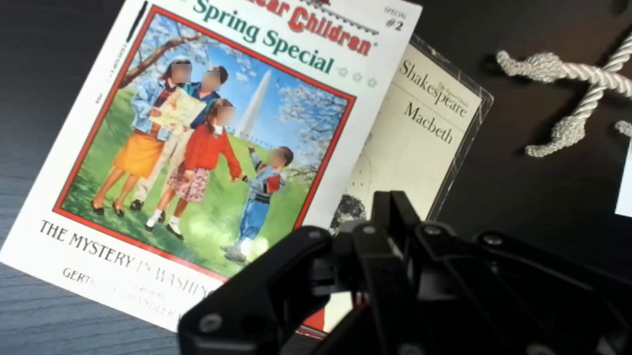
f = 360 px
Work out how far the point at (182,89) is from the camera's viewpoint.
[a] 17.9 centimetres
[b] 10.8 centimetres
a

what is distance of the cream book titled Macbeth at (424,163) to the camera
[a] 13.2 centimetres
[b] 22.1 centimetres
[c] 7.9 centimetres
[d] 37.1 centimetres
b

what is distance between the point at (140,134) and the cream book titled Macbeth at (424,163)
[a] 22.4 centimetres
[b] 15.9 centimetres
b

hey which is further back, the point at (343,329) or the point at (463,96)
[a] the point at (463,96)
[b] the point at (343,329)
a

